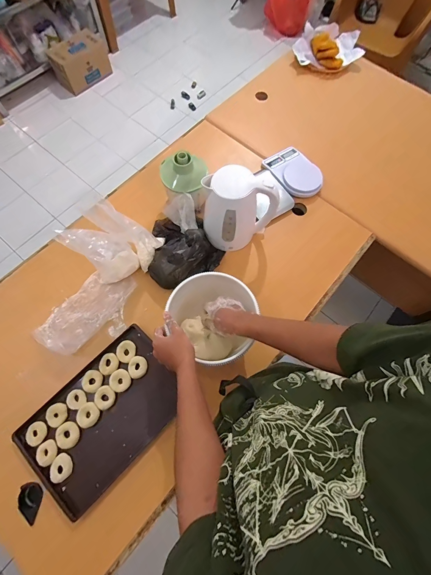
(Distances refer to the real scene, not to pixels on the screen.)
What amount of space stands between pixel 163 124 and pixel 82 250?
1712mm

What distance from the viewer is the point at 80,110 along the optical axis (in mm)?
1941

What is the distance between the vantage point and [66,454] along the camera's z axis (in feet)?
2.049

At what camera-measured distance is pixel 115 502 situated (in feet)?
2.028

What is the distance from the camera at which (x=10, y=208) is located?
5.344 feet

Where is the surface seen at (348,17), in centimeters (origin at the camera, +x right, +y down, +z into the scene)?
(83.8, -170.3, 172.3)

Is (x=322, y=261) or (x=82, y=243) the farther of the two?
(x=322, y=261)

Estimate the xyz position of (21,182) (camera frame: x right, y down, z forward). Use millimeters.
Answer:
(-1194, -650, 1683)

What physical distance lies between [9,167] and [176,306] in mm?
1773

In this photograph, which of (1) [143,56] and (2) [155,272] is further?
(1) [143,56]

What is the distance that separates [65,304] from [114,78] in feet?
6.620

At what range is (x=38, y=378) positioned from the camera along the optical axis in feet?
2.281

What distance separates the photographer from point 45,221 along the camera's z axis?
5.298 ft

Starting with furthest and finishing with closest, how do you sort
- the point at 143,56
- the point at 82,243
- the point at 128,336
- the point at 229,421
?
the point at 143,56
the point at 128,336
the point at 82,243
the point at 229,421

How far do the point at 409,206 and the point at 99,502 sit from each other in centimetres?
137.2

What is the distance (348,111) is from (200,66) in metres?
1.525

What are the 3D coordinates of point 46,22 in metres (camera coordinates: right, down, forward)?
(-1.063, -1.667, 1.716)

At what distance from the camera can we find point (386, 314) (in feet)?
5.047

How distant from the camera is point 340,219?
83.1 centimetres

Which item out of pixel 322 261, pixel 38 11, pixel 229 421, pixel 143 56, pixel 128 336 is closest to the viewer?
pixel 229 421

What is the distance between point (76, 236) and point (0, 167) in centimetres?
168.6

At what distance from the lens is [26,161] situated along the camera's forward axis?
71.32 inches

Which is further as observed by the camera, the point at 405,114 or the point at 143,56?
the point at 143,56
